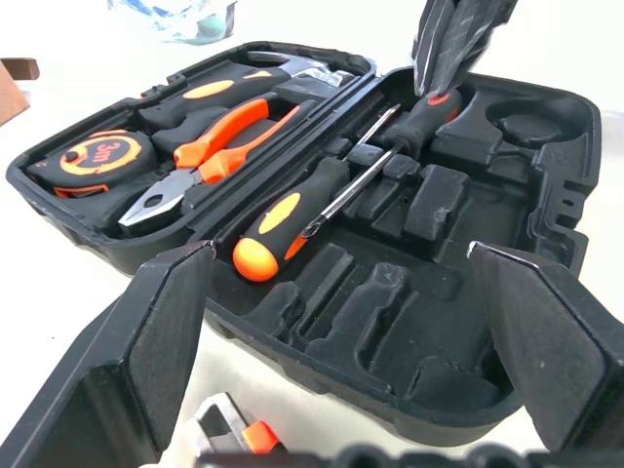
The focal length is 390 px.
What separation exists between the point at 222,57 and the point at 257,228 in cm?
22.7

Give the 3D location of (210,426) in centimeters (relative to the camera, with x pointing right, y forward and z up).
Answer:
(-3.5, 13.2, -6.6)

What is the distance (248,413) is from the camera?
14.2 cm

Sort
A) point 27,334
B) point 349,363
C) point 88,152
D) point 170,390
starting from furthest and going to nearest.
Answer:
point 88,152
point 27,334
point 349,363
point 170,390

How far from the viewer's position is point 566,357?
0.065 metres

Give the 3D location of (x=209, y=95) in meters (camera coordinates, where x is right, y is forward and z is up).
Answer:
(-0.074, 0.278, 0.102)

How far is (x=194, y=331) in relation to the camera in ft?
0.283

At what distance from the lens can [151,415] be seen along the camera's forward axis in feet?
0.211

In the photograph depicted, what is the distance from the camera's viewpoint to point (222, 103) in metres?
0.278

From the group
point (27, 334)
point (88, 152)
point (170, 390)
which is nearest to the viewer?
point (170, 390)

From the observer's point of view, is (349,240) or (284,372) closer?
(284,372)

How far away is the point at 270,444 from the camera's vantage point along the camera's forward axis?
0.405 ft

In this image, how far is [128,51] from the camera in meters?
0.424

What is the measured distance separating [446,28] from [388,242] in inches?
4.38

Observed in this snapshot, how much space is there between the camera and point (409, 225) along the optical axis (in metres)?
0.182

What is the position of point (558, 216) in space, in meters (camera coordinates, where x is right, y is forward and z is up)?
(0.107, 0.166, 0.008)

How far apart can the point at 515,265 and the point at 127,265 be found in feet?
0.540

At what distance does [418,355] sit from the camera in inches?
5.84

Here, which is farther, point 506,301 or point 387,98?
point 387,98

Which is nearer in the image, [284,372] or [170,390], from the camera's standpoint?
[170,390]

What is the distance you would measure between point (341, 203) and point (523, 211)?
95mm

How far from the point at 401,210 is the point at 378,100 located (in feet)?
0.359

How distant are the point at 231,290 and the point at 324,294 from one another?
0.135 feet
